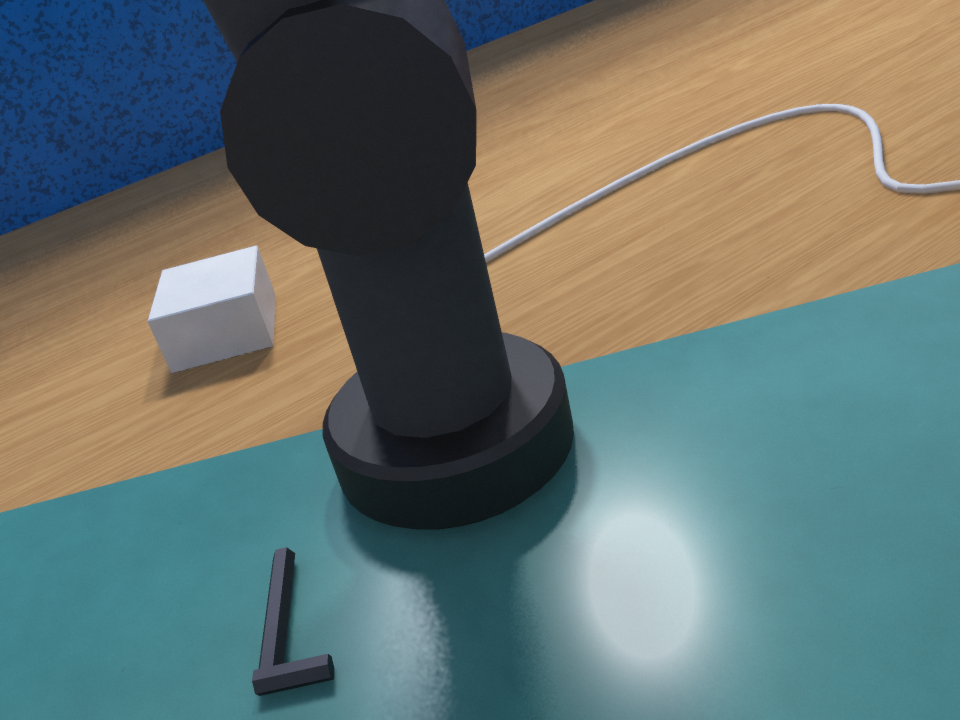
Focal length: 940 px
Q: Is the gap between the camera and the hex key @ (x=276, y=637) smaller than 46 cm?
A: yes
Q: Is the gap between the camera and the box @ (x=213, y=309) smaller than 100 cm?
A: yes
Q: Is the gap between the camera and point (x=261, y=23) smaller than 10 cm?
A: no
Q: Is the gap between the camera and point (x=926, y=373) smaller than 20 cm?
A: no
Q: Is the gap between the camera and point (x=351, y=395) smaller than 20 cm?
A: no
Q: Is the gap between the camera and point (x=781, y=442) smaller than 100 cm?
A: yes
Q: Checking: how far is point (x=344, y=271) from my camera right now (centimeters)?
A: ~36.5 cm
